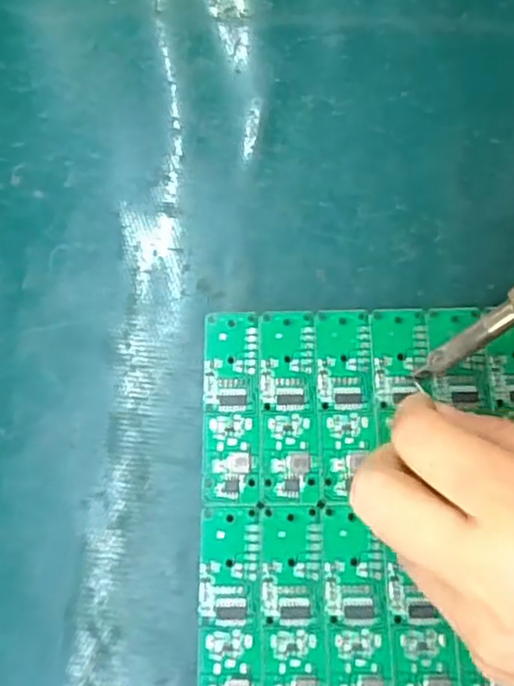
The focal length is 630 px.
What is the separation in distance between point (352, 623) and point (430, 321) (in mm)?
107

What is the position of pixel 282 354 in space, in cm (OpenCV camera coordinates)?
(1.0, 0.2, 24.8)

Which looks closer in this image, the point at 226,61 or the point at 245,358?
the point at 245,358

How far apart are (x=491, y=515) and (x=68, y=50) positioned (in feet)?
0.85

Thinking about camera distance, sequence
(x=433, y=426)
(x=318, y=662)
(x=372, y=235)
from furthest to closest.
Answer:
(x=372, y=235) > (x=318, y=662) > (x=433, y=426)

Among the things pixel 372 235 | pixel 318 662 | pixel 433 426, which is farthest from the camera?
pixel 372 235

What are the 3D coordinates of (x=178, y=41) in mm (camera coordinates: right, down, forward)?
(-38, -144, 275)

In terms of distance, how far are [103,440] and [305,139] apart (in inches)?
5.96

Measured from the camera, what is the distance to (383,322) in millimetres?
247

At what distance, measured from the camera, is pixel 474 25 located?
269mm

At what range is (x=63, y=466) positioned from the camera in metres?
0.26

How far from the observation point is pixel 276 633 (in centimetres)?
23.9

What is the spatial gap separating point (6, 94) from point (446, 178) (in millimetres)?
207

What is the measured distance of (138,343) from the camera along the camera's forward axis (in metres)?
0.26

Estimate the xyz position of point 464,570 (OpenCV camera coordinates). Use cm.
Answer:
(5.4, 5.6, 17.9)

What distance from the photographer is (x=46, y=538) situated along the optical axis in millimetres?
257

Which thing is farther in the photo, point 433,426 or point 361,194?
point 361,194

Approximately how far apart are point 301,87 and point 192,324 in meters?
0.12

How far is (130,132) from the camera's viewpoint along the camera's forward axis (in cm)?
27.3

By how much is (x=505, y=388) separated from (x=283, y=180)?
12.2cm

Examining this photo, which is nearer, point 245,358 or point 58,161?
point 245,358

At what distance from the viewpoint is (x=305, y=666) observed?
0.24m

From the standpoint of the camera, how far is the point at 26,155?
275mm
